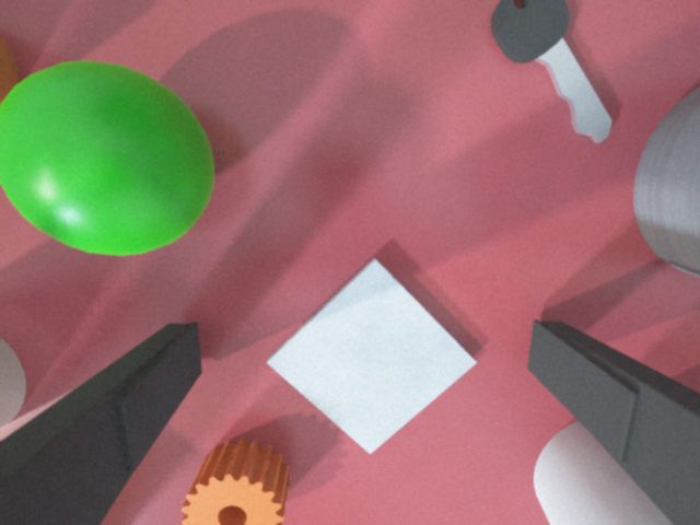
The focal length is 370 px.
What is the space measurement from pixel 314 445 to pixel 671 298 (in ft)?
0.422

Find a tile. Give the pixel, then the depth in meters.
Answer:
(371, 358), 0.118 meters

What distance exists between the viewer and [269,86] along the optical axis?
4.10 inches

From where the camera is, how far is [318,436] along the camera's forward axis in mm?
128

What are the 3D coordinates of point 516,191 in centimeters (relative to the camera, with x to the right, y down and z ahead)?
(5.1, -2.1, 11.2)

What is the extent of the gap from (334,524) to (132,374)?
0.100 meters

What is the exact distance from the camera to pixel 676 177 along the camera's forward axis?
0.096m

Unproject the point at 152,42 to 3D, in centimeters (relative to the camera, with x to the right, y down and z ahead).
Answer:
(-5.4, -6.0, 10.1)

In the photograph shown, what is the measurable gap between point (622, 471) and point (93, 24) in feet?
0.629

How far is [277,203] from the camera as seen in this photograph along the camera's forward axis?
4.37 inches

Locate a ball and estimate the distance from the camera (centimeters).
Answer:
(104, 158), 6.8 centimeters

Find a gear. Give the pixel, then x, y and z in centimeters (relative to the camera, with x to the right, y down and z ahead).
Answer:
(238,485), at (-3.4, 6.8, 11.2)

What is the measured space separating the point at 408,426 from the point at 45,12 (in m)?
0.163

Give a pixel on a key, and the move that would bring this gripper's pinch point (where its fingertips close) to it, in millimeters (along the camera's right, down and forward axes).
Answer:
(549, 49), offset (49, -85, -17)

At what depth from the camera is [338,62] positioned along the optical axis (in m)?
0.103

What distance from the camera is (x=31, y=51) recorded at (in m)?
0.101

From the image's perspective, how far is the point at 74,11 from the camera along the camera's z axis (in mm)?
99

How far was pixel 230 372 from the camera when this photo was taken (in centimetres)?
12.2
